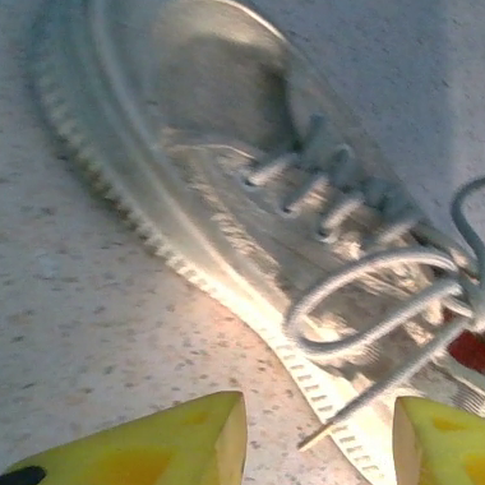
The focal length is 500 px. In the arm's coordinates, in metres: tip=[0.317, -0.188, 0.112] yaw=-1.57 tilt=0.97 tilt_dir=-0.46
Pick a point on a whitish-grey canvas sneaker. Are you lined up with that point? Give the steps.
Whitish-grey canvas sneaker: at (198, 119)
Spot straight below the gripper: (162, 421)
Offset right in the image: about -0.011 m (as if seen from straight overhead; perspective puts the point's pixel right of the landing spot)
Offset up in the image: about 0.097 m
Image right, in the arm's axes = (cos(yaw), sin(yaw)) = (cos(-1.57), sin(-1.57)) = (0.001, -1.000)
Image up, in the arm's axes = (-sin(yaw), cos(yaw)) = (1.000, 0.001)
Move = offset right * image right + offset up * image up = -0.011 * (0.001, -1.000) + 0.097 * (1.000, 0.001) = (0.097, 0.011) m
Target = tip + move = (0.317, -0.188) + (0.097, 0.011) = (0.414, -0.177) m
Distance to move = sqrt(0.097^2 + 0.011^2) = 0.098 m
Lined up (within 0.02 m)? 0.098 >= 0.02, so no
